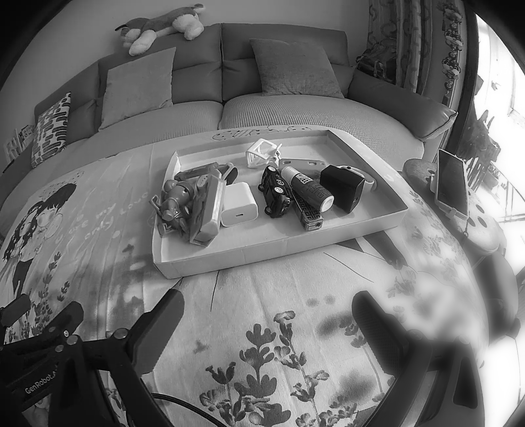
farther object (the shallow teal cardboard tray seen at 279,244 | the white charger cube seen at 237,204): The white charger cube.
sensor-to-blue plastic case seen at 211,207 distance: 192 mm.
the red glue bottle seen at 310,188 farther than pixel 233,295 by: 41 mm.
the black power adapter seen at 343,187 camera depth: 222 mm.
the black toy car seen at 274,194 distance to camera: 214 mm.
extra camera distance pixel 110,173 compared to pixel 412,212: 95 mm.
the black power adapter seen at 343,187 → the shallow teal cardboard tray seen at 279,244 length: 107 mm.
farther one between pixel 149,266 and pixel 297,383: Pixel 149,266.
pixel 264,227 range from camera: 227 mm.
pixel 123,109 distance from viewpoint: 630 mm.
